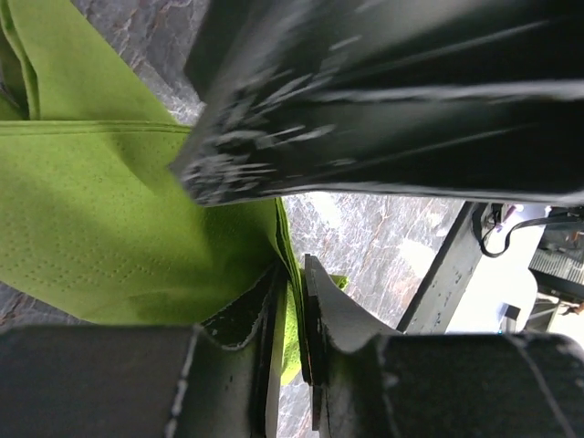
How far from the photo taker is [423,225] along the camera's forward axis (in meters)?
0.28

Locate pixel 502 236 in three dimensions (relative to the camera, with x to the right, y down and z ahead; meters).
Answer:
(0.240, 0.019, 0.415)

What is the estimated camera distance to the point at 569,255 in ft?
12.96

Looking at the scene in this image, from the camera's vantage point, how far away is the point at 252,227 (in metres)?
0.13

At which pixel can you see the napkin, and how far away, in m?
[119, 210], 0.086 m

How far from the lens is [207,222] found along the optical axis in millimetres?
110

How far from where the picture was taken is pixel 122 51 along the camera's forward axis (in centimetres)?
9.0

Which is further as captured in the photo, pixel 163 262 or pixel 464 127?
pixel 163 262

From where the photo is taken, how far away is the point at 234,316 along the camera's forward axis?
0.279ft

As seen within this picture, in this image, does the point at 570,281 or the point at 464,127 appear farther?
the point at 570,281

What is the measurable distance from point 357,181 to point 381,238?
16.4 centimetres

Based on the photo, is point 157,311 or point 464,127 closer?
point 464,127

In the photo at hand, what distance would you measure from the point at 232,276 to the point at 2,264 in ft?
0.22

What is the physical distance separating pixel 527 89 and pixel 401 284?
243 millimetres

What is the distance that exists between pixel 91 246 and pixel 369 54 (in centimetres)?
7.4

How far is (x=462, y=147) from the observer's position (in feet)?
0.22

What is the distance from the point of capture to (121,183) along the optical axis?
0.281 ft

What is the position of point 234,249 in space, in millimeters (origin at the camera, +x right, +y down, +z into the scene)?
(-22, 10, 124)
